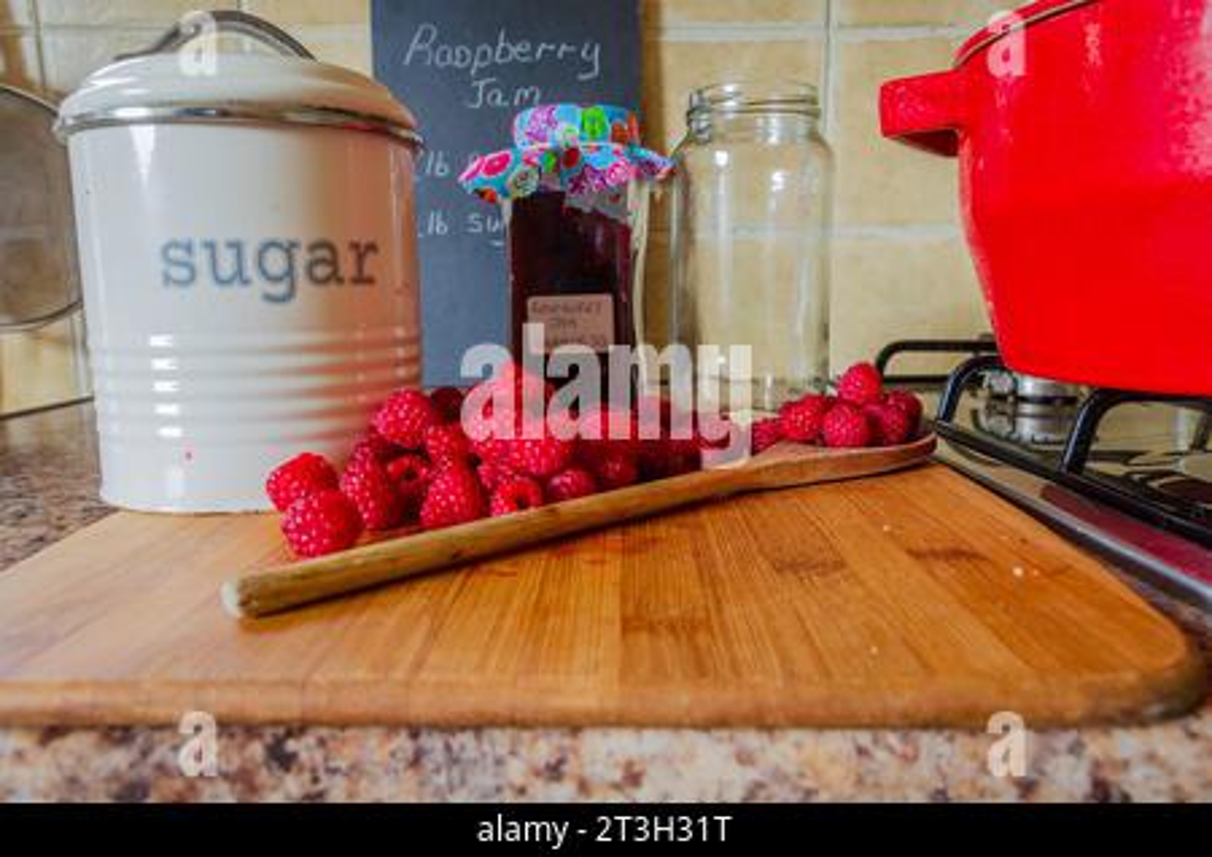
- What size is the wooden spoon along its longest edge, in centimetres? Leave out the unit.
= 23.1
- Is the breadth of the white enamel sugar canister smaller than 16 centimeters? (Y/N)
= Y
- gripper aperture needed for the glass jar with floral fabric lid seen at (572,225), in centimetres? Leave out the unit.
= 7.0
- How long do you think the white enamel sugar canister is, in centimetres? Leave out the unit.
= 17.7
